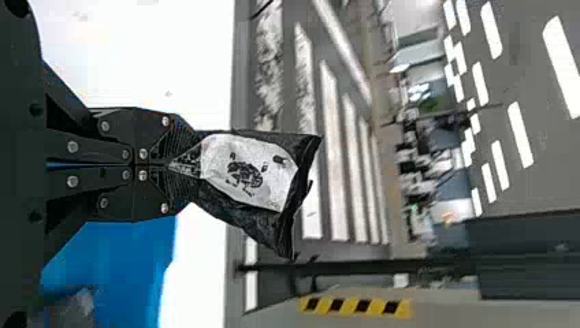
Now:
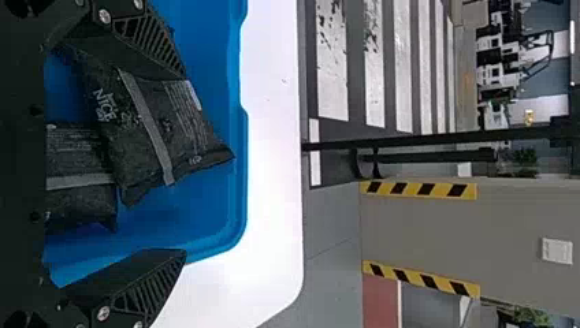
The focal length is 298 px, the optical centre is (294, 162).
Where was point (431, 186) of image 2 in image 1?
[367, 303]
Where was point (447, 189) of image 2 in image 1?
[382, 306]
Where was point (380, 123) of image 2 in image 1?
[317, 233]
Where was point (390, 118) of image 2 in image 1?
[326, 228]
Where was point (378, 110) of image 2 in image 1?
[314, 221]
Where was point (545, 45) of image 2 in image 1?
[448, 159]
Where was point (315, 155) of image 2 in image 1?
[251, 277]
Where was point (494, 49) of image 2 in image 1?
[411, 161]
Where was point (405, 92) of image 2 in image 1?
[339, 202]
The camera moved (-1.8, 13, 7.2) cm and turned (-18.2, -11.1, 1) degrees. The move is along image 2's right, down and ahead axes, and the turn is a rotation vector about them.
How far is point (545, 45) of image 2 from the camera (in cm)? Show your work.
Match in image 1: (448, 159)
Lens distortion: small
With the camera's turn undone = (448, 159) rotated by (18.2, 11.1, -1) degrees = (543, 49)
Shift in y = 49 - 45 = 4 px, too small to triangulate
Depth ~ 908.4 cm
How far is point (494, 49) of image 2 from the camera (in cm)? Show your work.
Match in image 1: (411, 161)
Lens distortion: small
With the camera's turn undone = (411, 161) rotated by (18.2, 11.1, -1) degrees = (493, 54)
Shift in y = 54 - 49 = 5 px, too small to triangulate
Depth ~ 738.4 cm
